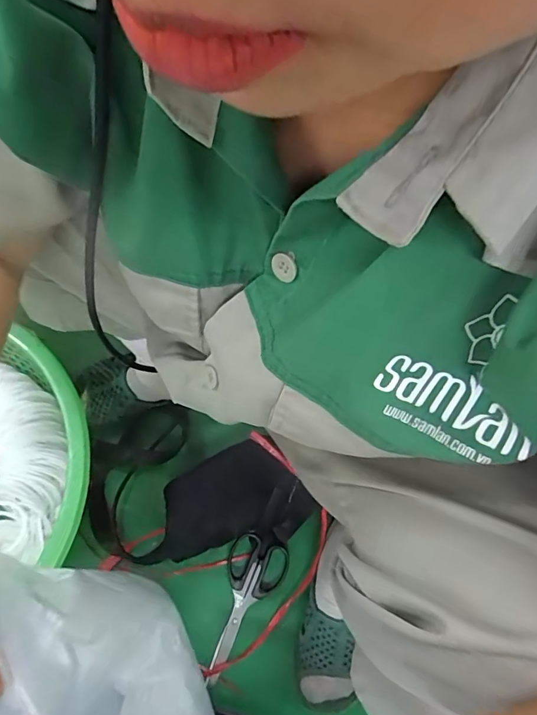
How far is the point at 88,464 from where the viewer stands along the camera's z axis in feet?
1.60

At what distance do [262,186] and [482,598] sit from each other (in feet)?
0.64

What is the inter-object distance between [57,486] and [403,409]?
0.52m

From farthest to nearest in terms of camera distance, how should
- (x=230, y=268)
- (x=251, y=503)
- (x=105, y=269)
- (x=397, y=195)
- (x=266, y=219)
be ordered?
(x=251, y=503), (x=105, y=269), (x=230, y=268), (x=266, y=219), (x=397, y=195)

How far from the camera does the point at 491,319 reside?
18.1 centimetres

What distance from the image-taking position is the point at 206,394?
1.014ft

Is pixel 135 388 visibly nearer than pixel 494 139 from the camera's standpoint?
No

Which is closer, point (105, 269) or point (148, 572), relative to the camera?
point (105, 269)

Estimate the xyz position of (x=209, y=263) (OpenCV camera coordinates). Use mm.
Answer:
(-32, -49, 257)

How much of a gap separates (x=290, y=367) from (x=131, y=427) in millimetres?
474

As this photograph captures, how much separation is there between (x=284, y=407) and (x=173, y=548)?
1.242 feet

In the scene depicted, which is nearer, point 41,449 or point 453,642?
point 453,642

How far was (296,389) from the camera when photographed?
0.22 meters

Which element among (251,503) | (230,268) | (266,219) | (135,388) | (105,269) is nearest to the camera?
(266,219)

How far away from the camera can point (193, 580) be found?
57.1 cm

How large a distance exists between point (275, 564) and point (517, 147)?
54.4 cm

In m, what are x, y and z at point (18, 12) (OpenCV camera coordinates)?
(-0.091, -0.123, 0.181)

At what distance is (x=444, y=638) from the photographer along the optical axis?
0.19 meters

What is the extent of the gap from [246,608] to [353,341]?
0.48 meters

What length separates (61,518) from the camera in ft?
1.50

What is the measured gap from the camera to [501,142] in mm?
123

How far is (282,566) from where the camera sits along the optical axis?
0.56 m

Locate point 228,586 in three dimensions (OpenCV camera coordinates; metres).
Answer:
(-0.053, 0.297, 0.557)
